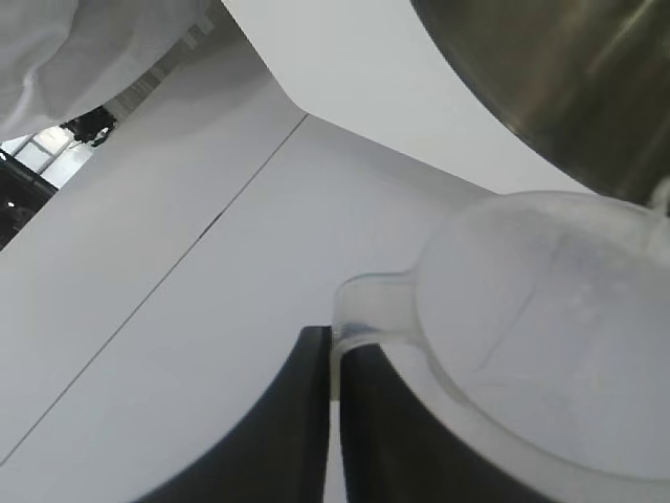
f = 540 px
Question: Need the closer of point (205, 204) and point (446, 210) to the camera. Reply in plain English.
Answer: Pretty sure it's point (446, 210).

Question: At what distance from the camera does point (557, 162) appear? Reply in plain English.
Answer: Point (557, 162) sits about 22.3 cm away.

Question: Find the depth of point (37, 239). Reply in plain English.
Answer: Around 78.0 cm.

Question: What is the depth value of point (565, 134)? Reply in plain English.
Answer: About 22.4 cm.

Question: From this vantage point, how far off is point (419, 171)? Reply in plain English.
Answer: Approximately 59.6 cm.

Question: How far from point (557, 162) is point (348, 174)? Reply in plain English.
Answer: Straight line: 41.6 cm.

